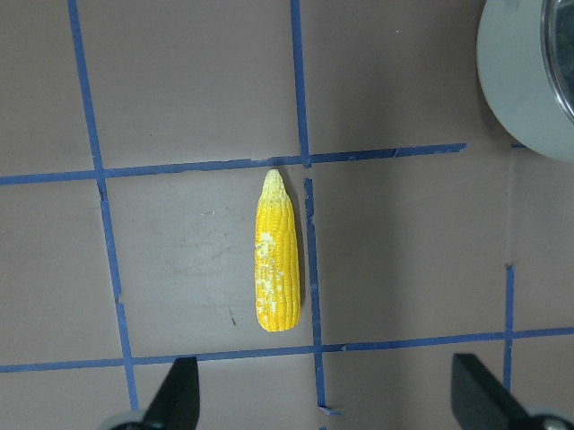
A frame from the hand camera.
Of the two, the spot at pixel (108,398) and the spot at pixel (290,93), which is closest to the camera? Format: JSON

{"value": "spot at pixel (290,93)"}

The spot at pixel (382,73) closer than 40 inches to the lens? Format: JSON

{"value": true}

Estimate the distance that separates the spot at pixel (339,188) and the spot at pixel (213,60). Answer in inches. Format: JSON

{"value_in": 8.0}

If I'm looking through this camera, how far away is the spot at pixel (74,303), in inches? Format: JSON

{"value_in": 20.3}

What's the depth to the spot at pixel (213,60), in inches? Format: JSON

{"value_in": 18.1}

